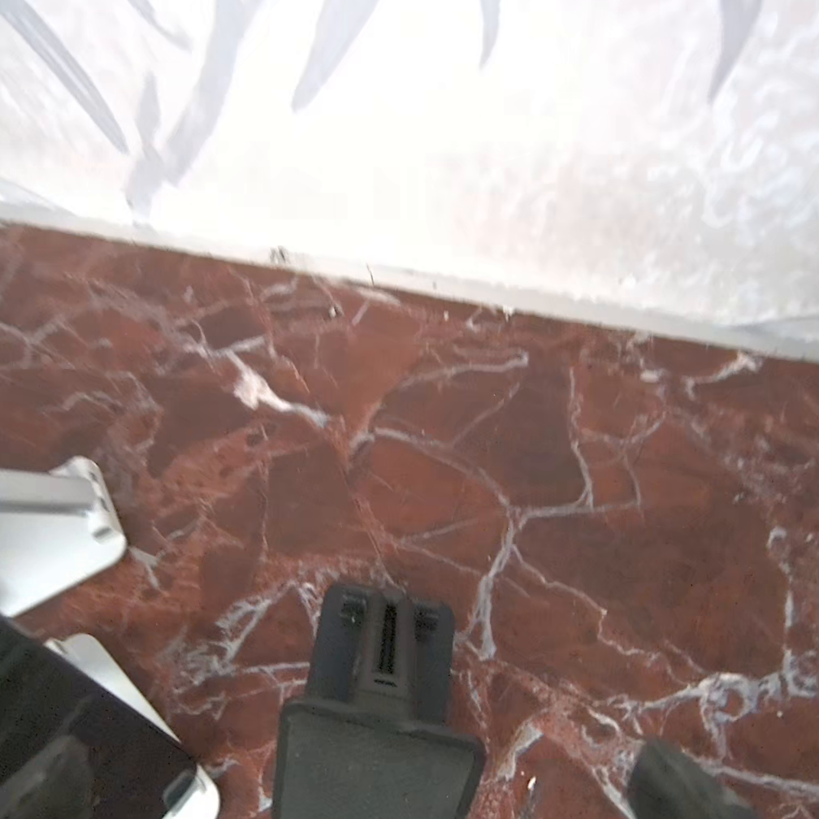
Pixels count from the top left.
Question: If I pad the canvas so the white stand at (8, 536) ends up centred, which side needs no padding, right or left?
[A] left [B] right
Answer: B

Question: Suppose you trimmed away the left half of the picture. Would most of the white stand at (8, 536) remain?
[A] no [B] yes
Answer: A

